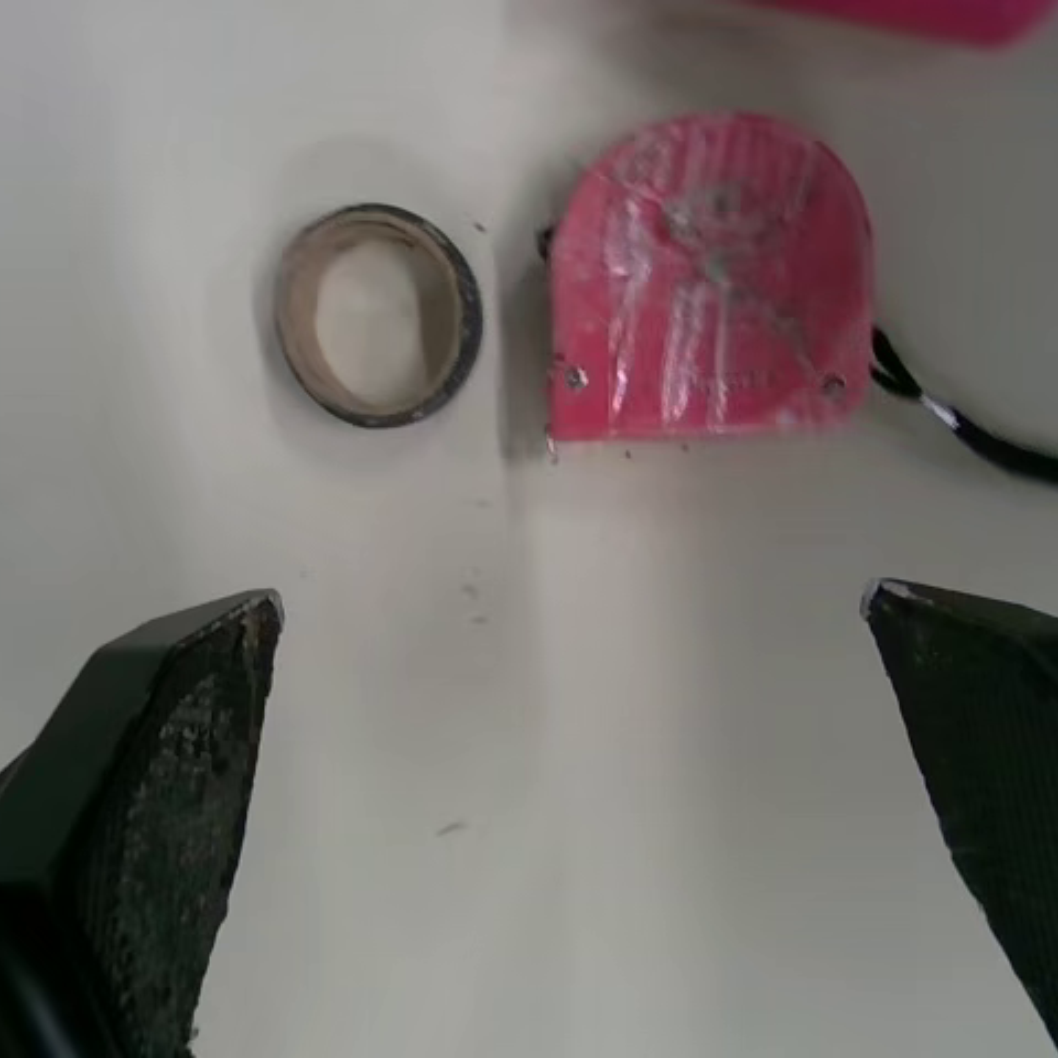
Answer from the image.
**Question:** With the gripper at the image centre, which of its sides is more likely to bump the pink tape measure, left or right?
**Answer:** right

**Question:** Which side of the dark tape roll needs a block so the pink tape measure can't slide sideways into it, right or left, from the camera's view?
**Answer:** right

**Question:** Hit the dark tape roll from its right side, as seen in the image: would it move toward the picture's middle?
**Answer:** no

